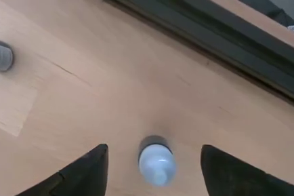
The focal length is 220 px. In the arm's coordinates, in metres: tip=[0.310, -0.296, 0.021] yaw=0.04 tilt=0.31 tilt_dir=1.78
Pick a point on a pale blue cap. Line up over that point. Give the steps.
Pale blue cap: pixel (156, 162)
Spot straight below the gripper: (157, 159)
Gap right in the image ~ -0.001 m
Gap up in the image ~ 0.001 m
Image right, in the arm's axes = (cos(yaw), sin(yaw)) = (cos(0.04), sin(0.04)) = (0.999, 0.040)
Image up, in the arm's axes = (-sin(yaw), cos(yaw)) = (-0.040, 0.999)
Move = gap right * image right + gap up * image up = -0.001 * (0.999, 0.040) + 0.001 * (-0.040, 0.999) = (-0.001, 0.001) m
Goal = tip + move = (0.310, -0.296) + (-0.001, 0.001) = (0.309, -0.295) m
Length of the move = sqrt((-0.001)**2 + 0.001**2) = 0.001 m
Already lined up (within 0.02 m)? 0.001 < 0.02, so yes
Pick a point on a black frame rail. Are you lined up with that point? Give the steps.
Black frame rail: pixel (238, 46)
Spot straight below the gripper: (157, 159)
Gap right in the image ~ 0.043 m
Gap up in the image ~ 0.058 m
Image right, in the arm's axes = (cos(yaw), sin(yaw)) = (cos(0.04), sin(0.04)) = (0.999, 0.040)
Image up, in the arm's axes = (-sin(yaw), cos(yaw)) = (-0.040, 0.999)
Move = gap right * image right + gap up * image up = 0.043 * (0.999, 0.040) + 0.058 * (-0.040, 0.999) = (0.041, 0.060) m
Goal = tip + move = (0.310, -0.296) + (0.041, 0.060) = (0.351, -0.236) m
Length of the move = sqrt(0.041**2 + 0.060**2) = 0.073 m
Lined up (within 0.02 m)? 0.073 >= 0.02, so no
